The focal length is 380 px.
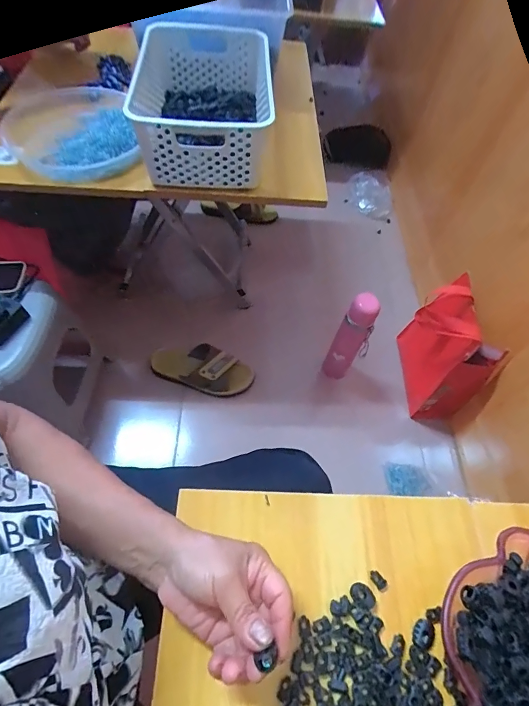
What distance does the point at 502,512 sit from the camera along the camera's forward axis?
0.385 metres

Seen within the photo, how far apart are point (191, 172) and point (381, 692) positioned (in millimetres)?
630

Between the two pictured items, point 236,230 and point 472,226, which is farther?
point 236,230

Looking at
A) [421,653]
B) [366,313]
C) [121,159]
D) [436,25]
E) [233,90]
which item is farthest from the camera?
[436,25]

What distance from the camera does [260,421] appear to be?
962 millimetres

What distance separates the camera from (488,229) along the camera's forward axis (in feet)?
2.756

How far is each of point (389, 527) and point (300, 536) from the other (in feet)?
0.291

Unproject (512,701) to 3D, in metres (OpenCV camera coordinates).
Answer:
(0.183, 0.256, 0.279)

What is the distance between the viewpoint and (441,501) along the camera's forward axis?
385mm

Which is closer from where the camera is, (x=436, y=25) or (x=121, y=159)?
(x=121, y=159)

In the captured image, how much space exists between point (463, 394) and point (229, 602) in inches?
30.12

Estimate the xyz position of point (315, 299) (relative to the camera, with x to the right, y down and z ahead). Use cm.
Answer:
(19.3, -20.2, 142.2)

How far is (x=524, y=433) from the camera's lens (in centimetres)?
71.3

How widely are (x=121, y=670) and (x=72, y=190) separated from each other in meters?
0.623

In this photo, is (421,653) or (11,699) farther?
(421,653)

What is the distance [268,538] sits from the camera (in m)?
0.357

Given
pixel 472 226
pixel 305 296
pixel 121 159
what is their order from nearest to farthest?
pixel 121 159 → pixel 472 226 → pixel 305 296

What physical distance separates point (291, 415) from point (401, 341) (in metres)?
0.381

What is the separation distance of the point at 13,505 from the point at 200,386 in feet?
2.392

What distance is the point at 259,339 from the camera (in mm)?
1427

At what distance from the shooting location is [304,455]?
0.529m

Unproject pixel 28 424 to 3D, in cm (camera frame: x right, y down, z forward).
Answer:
(-21.3, 6.4, 34.2)

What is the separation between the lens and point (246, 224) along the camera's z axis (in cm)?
121.9
